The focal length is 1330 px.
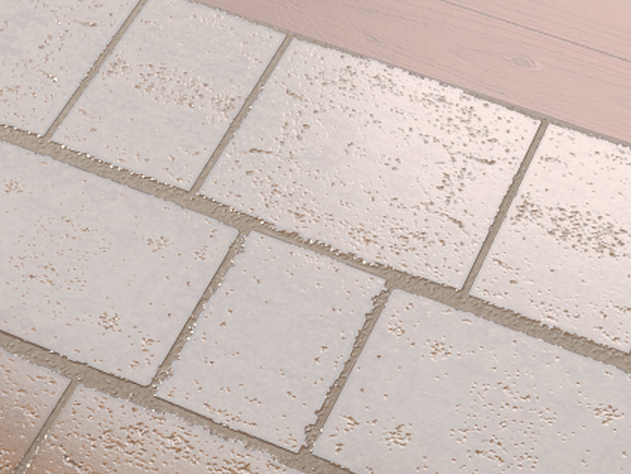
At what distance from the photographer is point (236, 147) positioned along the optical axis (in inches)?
96.0

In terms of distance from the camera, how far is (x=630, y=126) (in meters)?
2.44

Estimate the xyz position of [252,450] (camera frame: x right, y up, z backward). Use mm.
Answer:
(-100, -339, -2095)

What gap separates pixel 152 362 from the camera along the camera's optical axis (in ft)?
7.19

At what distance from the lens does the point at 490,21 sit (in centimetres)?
259

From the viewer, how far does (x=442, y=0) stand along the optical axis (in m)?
2.63

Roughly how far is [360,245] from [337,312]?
0.47 ft

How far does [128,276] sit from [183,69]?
466 millimetres

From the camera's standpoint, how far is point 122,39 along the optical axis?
2594 mm

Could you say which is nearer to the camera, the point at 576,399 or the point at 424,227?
the point at 576,399

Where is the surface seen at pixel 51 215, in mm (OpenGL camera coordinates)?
(-463, 36, -2367)

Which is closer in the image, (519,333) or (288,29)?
(519,333)

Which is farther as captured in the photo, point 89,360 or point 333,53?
point 333,53

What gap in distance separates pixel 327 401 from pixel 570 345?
415 millimetres

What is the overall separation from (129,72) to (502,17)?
0.72 m

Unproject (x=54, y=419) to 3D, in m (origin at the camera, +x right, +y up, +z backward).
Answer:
(-0.42, -0.29, -2.14)

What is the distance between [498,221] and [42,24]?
3.18 ft

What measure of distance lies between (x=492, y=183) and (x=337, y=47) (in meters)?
0.42

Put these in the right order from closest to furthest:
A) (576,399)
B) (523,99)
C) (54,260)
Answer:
(576,399), (54,260), (523,99)

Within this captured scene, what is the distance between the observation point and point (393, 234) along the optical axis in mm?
2322

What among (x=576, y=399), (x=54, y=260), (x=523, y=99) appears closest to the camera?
(x=576, y=399)

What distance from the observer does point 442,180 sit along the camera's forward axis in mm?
2383

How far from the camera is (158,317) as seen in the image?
224cm
